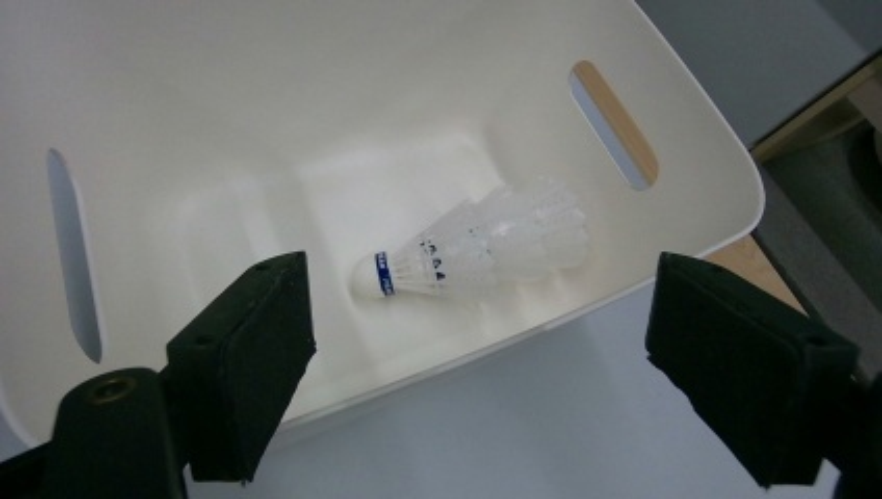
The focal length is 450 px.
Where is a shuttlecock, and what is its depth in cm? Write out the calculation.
Position in the image: (473, 250)
Edges: (352, 276), (585, 216)
Apparent span = √((585 - 352)² + (276 - 216)²) = 241 px
Physical span ≈ 15.0 cm
Distance from the camera = focal length · physical span / apparent span = 450 · 15.0 / 241 = 28.0 cm
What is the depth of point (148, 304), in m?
0.223
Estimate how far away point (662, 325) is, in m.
0.092
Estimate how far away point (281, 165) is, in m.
0.288
